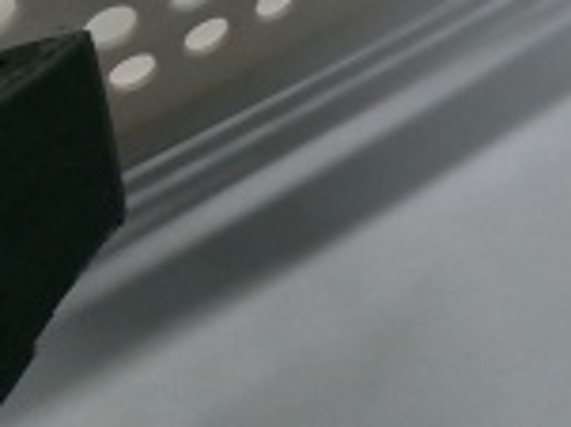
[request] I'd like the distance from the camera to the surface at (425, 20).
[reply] The depth is 0.179 metres.
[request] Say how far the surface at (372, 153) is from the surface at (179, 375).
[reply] That's roughly 0.056 metres.
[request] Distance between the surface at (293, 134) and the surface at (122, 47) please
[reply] Roughly 0.041 metres in a straight line.
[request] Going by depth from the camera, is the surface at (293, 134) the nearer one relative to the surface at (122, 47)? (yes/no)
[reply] No.
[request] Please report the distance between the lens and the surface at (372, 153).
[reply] 0.168 metres, roughly.
